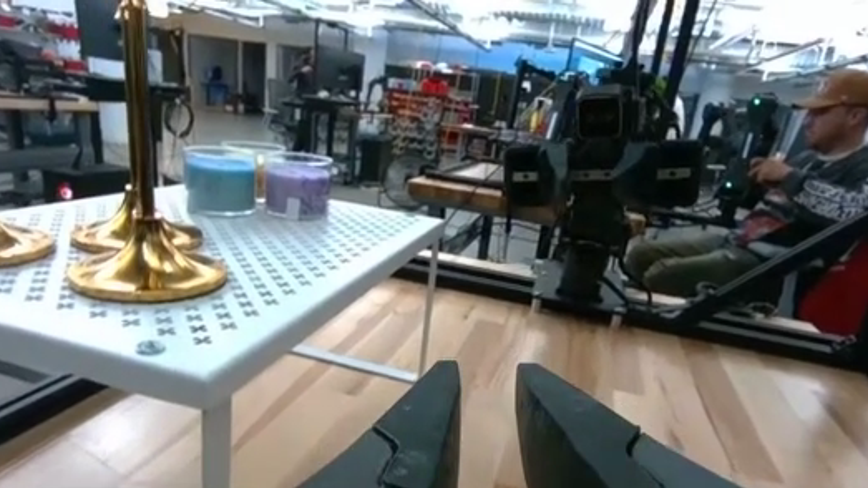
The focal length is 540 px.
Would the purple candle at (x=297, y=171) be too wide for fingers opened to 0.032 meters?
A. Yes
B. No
A
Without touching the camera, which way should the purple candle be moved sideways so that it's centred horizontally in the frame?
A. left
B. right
B
